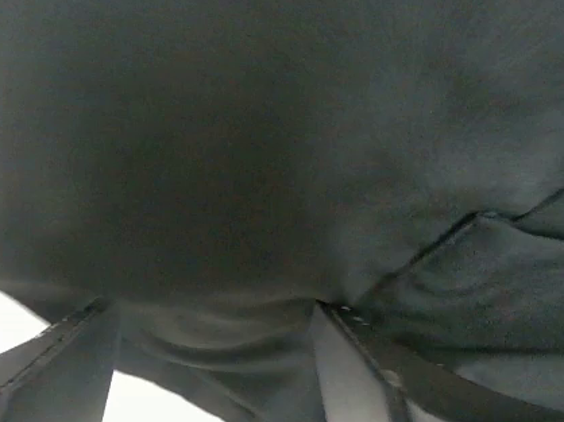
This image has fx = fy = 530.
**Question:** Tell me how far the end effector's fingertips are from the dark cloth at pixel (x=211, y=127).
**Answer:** 5.1 centimeters

